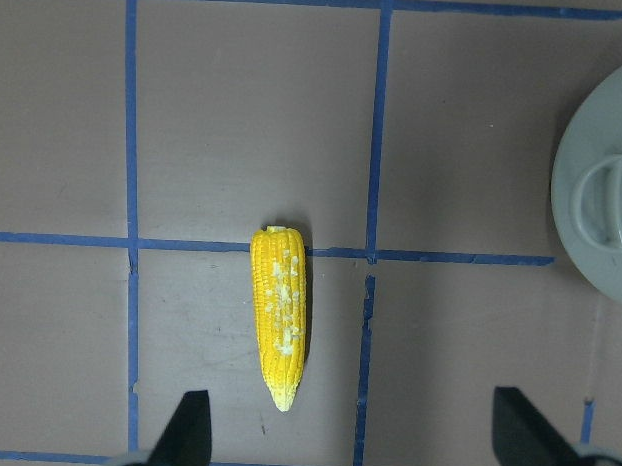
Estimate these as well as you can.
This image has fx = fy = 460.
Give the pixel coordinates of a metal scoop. No metal scoop in view, so I can't say.
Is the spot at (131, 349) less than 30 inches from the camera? yes
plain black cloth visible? no
